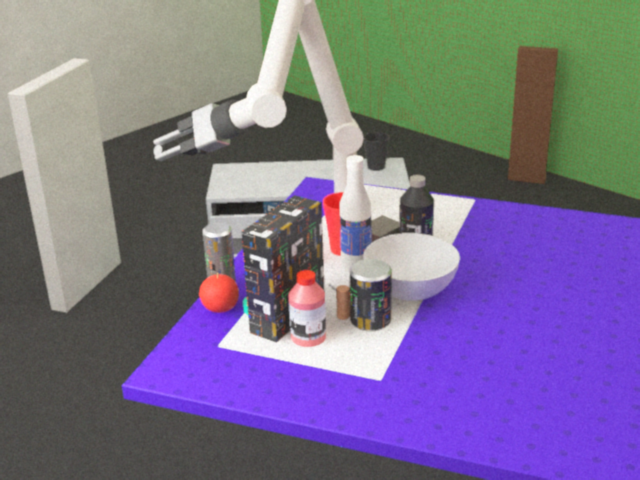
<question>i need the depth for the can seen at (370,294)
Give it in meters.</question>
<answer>1.56</answer>
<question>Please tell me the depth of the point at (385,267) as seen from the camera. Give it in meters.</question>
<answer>1.58</answer>
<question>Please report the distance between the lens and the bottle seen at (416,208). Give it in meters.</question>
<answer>1.78</answer>
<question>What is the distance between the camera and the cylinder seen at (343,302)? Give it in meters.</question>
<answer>1.62</answer>
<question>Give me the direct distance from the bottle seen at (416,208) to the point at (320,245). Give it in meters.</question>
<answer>0.26</answer>
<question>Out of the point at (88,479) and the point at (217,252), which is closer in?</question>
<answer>point at (217,252)</answer>
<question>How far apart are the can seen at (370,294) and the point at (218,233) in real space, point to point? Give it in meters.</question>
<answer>0.31</answer>
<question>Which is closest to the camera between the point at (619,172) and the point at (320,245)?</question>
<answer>point at (320,245)</answer>
